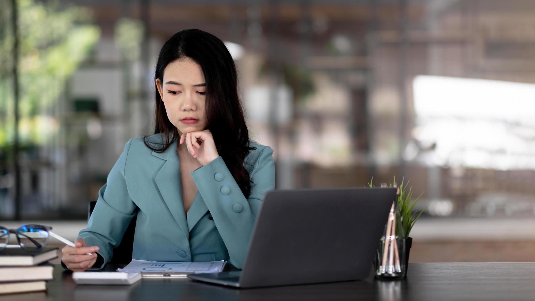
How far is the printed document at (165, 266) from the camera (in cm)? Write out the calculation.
Edge pixels: (125, 266), (224, 266)
Actual span: about 21.6 cm
Apparent span = 224 - 125 = 99 px
Focal length: about 1790 px
Depth = focal length * actual span / apparent span = 1790 * 21.6 / 99 = 390.5 cm
